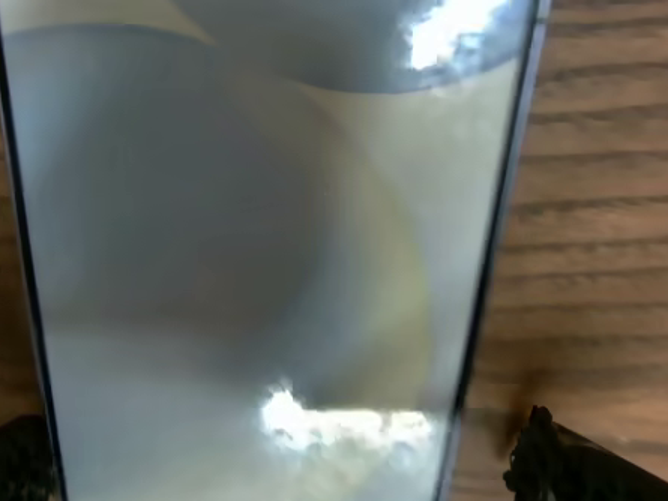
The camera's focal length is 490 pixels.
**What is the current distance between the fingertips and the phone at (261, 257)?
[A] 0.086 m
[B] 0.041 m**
B

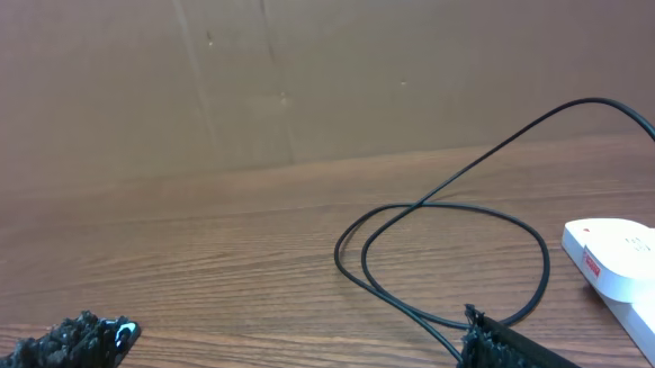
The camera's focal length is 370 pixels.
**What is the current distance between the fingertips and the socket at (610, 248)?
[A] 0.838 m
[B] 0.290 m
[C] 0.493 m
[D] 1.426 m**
B

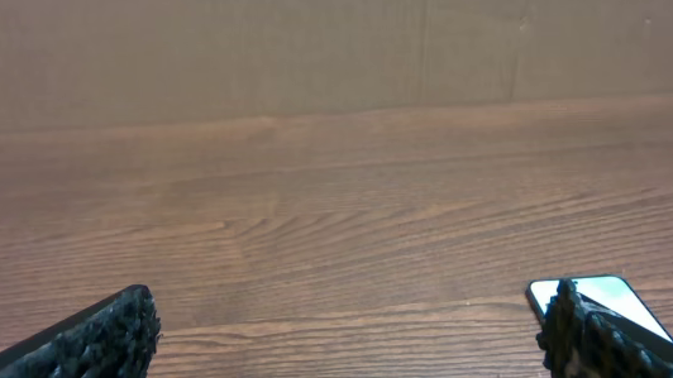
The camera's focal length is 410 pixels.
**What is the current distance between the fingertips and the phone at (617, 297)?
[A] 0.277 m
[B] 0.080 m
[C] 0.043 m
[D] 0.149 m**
A

